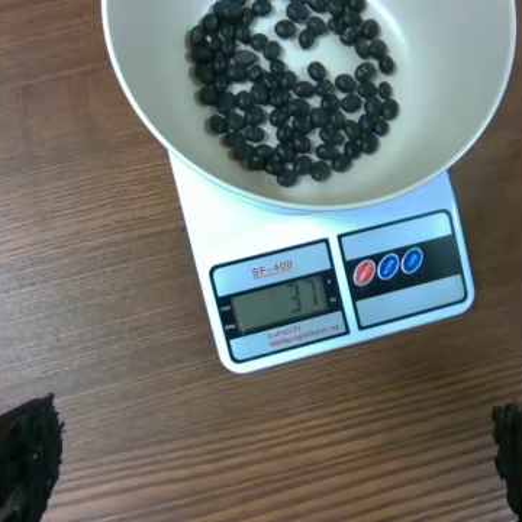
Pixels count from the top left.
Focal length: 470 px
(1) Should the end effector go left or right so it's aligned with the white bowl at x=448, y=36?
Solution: right
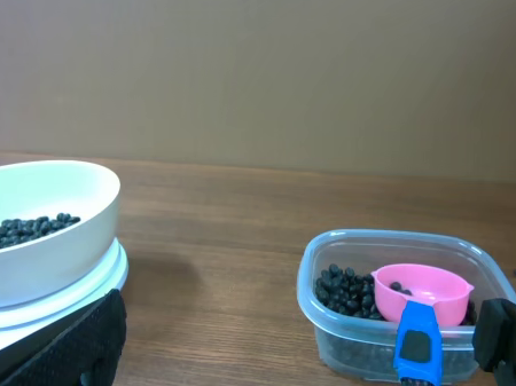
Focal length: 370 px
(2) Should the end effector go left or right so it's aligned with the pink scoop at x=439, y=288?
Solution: right
